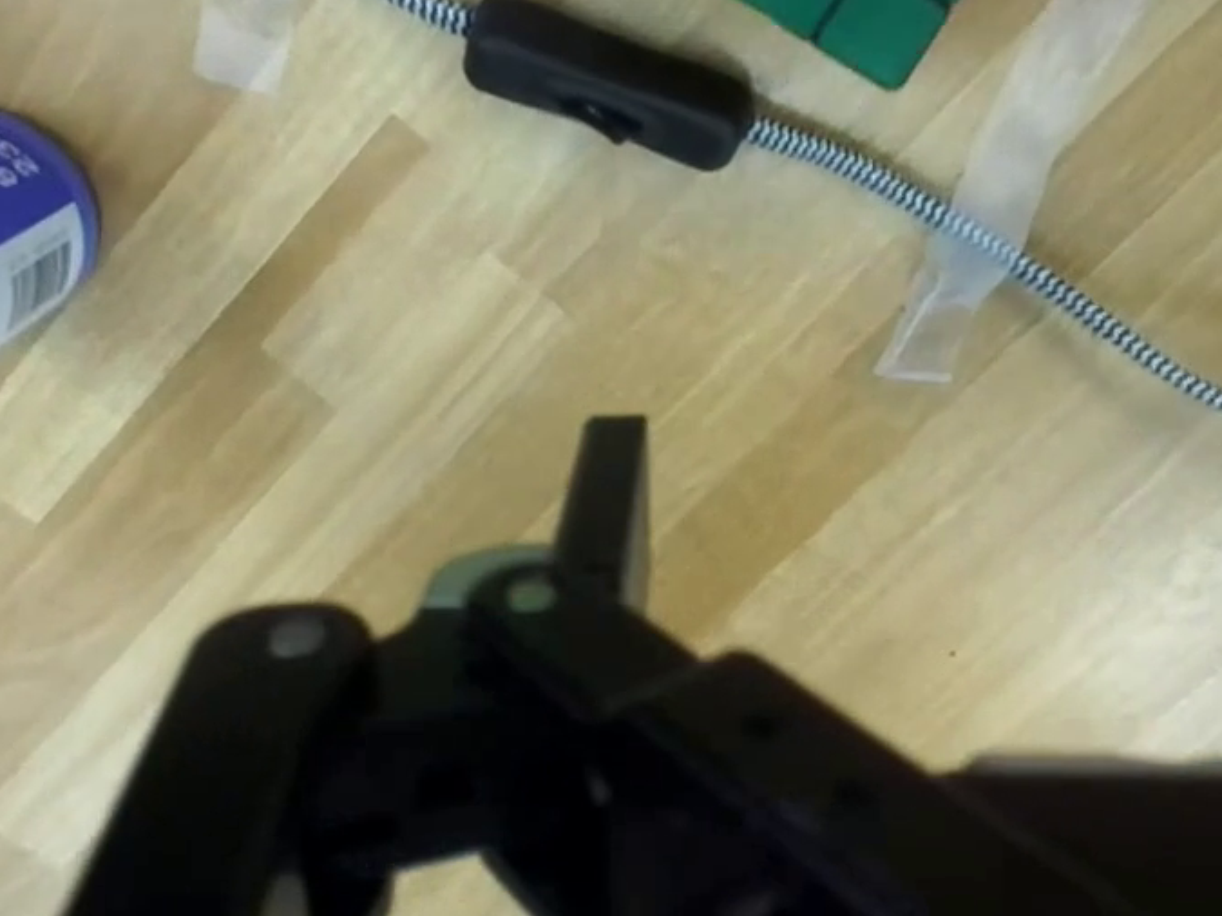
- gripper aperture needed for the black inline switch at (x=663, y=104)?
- 1.9 cm
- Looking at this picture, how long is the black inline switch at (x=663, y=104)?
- 5.8 cm
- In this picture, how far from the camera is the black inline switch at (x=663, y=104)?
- 26.8 cm
